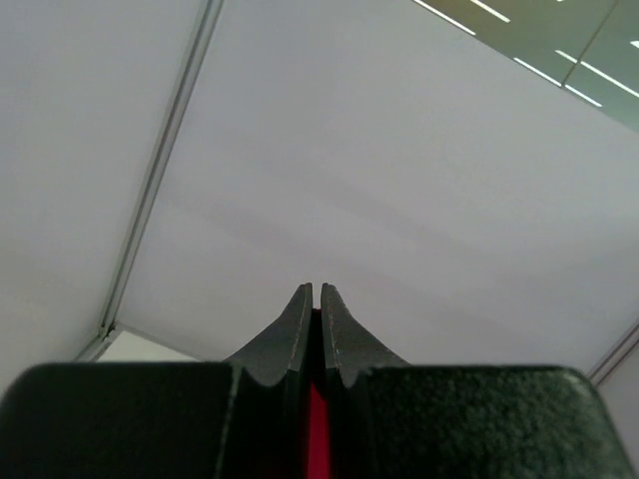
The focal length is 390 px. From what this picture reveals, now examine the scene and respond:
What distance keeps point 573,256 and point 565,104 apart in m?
0.351

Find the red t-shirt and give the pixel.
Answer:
(318, 439)

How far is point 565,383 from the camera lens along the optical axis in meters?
0.033

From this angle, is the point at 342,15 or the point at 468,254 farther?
the point at 468,254

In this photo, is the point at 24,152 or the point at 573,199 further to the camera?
the point at 573,199

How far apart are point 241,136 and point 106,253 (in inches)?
14.84

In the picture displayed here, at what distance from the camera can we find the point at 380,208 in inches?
34.57

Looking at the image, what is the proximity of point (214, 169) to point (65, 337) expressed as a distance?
18.09 inches

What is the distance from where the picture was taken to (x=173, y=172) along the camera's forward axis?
854mm

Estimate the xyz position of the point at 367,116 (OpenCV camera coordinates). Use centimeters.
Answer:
(9.5, -26.8, 80.8)

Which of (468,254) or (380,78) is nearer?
(380,78)

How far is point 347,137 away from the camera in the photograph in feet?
2.702

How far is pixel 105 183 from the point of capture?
67.5cm

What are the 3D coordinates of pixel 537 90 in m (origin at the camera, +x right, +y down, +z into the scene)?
(0.438, -0.315, 0.787)

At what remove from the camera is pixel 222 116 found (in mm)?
811

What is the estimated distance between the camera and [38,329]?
665 mm

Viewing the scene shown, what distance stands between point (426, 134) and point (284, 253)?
412 millimetres

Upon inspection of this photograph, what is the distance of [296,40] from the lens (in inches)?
29.89
